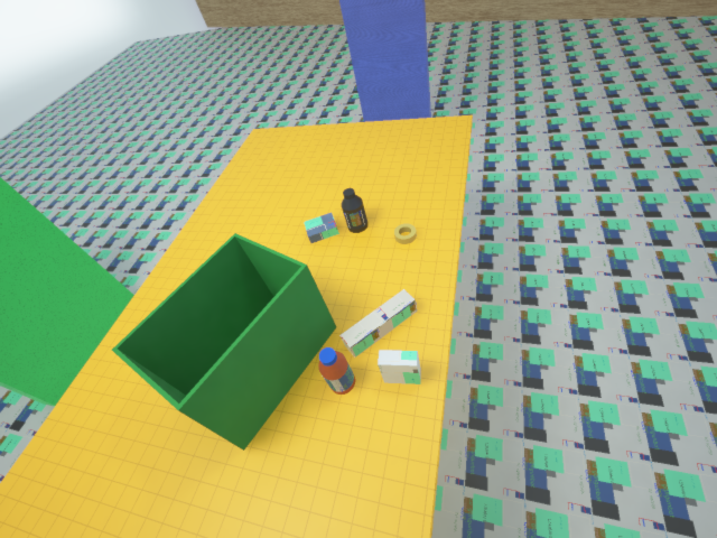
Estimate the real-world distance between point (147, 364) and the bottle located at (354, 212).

It's about 564 mm.

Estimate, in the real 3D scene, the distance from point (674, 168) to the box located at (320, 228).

approx 1836 mm

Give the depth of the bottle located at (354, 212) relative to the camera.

953 mm or so.

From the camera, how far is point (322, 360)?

Approximately 655 mm.

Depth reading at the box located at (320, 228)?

Maybe 1009 mm.

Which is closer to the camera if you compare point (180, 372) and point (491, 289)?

Point (180, 372) is closer.

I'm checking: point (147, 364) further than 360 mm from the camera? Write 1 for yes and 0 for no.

1

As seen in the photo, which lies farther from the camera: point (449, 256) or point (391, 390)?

Point (449, 256) is farther.

